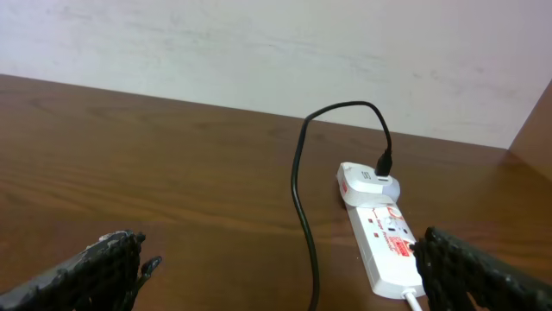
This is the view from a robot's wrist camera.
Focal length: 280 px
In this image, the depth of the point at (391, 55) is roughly 0.559 metres.
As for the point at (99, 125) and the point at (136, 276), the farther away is the point at (99, 125).
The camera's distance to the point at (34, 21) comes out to 0.538 metres.
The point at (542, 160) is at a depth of 0.548 metres.
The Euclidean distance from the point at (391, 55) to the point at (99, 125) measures 0.564 metres.
